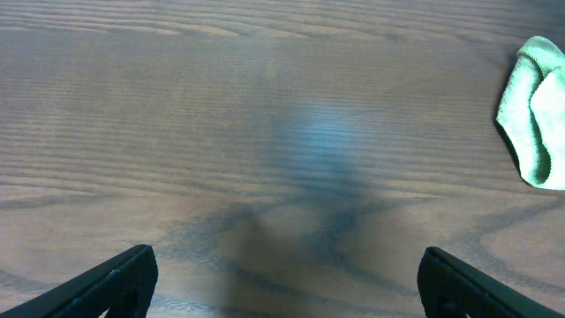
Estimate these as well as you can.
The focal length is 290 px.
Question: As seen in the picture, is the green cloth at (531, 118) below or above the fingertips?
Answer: above

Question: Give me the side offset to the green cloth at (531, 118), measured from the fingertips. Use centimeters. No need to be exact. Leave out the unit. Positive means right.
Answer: +23

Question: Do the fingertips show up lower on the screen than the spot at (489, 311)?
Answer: no

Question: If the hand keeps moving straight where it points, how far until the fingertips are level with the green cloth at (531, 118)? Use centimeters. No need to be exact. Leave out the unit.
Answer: 18

